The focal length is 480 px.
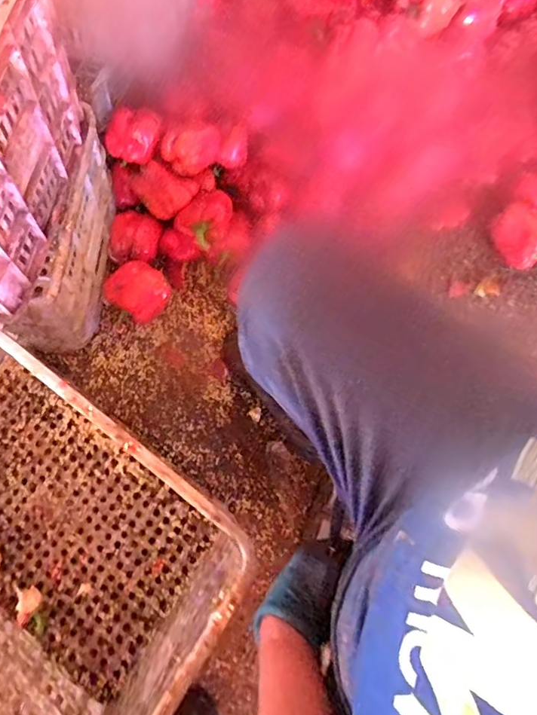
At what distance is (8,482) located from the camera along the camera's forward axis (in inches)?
30.48

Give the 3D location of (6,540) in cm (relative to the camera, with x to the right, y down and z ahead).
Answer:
(-43.4, 29.3, 75.9)

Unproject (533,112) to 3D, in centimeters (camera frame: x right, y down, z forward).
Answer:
(49.3, -48.4, 97.3)

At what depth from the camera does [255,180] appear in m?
0.845

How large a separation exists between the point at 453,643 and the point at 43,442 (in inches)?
27.89

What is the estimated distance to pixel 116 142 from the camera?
75.1 cm

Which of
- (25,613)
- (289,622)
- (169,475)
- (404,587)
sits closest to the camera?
(404,587)

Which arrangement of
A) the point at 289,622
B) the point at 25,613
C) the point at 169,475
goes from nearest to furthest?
1. the point at 289,622
2. the point at 169,475
3. the point at 25,613

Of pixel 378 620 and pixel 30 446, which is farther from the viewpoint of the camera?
pixel 30 446

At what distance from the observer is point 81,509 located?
78.9 cm

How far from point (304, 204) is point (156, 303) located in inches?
12.80

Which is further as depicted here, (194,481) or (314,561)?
(194,481)

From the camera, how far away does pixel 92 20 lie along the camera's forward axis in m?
0.608

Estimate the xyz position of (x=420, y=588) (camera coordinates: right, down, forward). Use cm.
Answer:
(8.3, 13.3, 33.5)

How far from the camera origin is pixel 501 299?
3.252 ft

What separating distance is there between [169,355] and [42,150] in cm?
45.1

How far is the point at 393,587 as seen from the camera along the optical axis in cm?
35.9

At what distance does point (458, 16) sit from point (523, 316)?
57.6 cm

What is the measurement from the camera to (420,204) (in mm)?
983

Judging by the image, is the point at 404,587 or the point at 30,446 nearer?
the point at 404,587

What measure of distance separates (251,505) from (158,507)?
0.158m

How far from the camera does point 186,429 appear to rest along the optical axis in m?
0.863

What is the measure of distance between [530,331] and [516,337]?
1.34 inches
